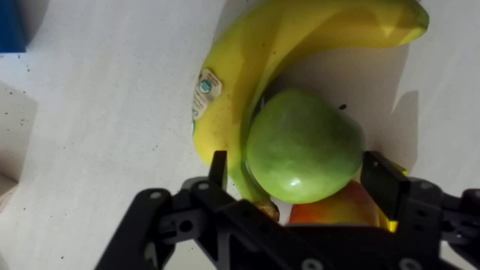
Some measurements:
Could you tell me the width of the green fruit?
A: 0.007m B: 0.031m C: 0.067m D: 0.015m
C

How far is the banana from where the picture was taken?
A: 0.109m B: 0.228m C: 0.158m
C

